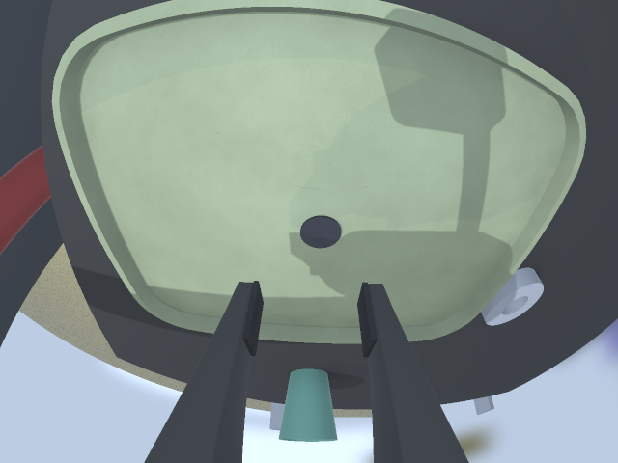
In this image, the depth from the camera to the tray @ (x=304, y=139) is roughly 11.3 centimetres.
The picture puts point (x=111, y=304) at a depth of 23.1 centimetres.
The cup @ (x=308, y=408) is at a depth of 26.5 centimetres.
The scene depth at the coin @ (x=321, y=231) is 14.7 centimetres.
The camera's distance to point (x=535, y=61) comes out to 7.5 centimetres.
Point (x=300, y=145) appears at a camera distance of 11.5 centimetres.
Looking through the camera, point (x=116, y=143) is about 10.9 centimetres away.
